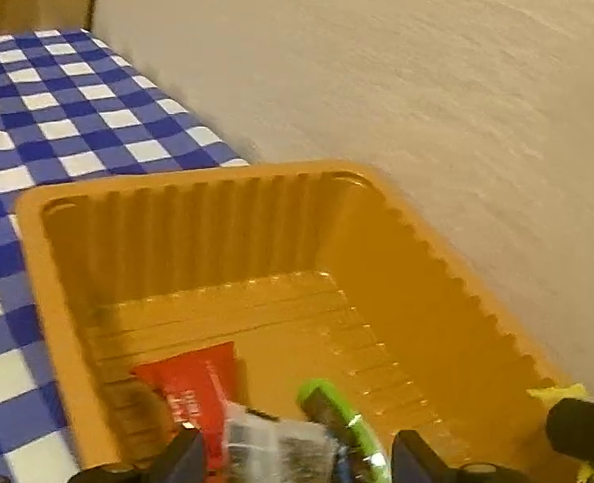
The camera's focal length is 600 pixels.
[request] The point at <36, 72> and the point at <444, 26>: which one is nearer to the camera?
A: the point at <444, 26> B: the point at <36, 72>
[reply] A
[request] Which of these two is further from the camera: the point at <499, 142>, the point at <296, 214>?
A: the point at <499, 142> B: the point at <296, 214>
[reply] B
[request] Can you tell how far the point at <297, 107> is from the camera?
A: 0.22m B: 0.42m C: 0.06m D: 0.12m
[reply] B
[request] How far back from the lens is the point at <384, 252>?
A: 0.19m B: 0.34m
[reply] B
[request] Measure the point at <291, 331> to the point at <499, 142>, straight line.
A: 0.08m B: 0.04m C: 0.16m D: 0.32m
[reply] C
